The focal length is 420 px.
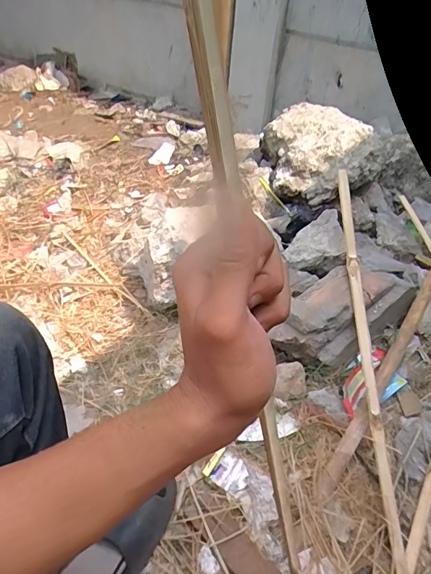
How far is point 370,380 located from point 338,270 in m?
0.254

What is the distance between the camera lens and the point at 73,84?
2059mm

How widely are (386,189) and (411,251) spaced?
354 mm

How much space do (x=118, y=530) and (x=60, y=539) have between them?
0.471 metres

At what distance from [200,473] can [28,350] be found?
49.2 centimetres

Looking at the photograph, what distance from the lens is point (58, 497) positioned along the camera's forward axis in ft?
0.752

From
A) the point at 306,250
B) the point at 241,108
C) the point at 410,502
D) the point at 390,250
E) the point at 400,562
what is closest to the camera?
the point at 400,562

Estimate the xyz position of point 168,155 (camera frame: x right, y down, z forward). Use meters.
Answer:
(-0.173, -0.490, 1.563)

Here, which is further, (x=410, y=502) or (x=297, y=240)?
(x=297, y=240)

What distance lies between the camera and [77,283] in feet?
3.554

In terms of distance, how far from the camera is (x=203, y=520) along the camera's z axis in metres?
0.684

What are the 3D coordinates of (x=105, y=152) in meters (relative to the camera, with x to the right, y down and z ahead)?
(-0.416, -0.508, 1.585)

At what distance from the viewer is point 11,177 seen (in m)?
1.420

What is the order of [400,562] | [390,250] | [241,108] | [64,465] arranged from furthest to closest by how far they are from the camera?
[241,108] → [390,250] → [400,562] → [64,465]

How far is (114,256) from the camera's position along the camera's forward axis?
45.60 inches

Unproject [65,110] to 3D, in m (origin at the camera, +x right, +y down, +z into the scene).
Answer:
(-0.663, -0.778, 1.858)

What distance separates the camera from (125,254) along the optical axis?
114.0 cm

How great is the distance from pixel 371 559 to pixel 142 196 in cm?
114.6

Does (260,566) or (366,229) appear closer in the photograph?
(260,566)

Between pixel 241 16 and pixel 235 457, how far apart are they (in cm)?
135.9

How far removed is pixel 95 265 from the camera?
1.150m

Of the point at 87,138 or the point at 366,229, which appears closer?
the point at 366,229

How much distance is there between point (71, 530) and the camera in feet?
0.755
